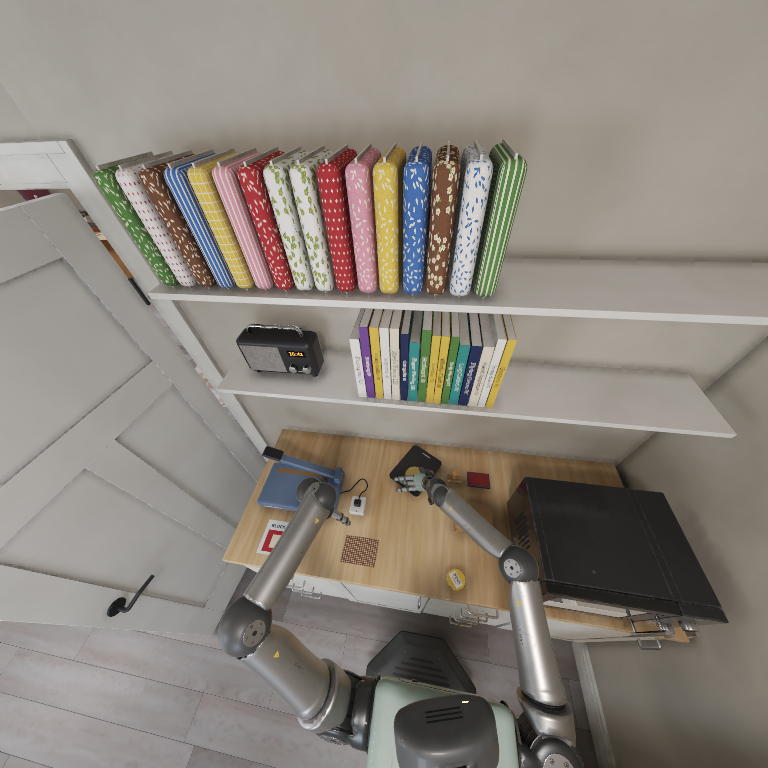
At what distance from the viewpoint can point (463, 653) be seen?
5.202ft

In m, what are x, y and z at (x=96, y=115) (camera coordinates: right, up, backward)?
(-0.665, 0.621, -0.660)

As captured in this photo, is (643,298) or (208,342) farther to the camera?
(208,342)

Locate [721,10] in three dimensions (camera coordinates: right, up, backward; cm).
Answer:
(52.4, 57.9, -44.2)

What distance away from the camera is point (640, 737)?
43.98 inches

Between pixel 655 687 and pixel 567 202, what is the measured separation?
1.715 metres

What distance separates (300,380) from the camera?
0.986 meters

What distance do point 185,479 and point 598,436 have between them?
1865 mm

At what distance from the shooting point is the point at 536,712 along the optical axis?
0.617 metres

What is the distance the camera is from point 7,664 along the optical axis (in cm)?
164.1

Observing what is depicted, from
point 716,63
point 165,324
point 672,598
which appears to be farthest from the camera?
point 165,324

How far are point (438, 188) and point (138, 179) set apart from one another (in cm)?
57.8

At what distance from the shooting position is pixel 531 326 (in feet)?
2.925

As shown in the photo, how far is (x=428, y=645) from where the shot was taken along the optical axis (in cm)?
144.2

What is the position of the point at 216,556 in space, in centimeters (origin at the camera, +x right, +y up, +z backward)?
(-95.0, -97.8, -161.7)

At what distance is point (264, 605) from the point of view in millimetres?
580

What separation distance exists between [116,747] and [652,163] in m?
3.044

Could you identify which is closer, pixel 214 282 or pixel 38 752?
pixel 214 282

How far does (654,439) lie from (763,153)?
3.220 feet

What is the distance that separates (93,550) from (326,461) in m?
0.871

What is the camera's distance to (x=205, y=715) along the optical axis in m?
1.473

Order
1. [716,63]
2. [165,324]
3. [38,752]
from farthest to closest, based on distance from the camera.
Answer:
[165,324] → [38,752] → [716,63]

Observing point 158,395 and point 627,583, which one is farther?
point 158,395
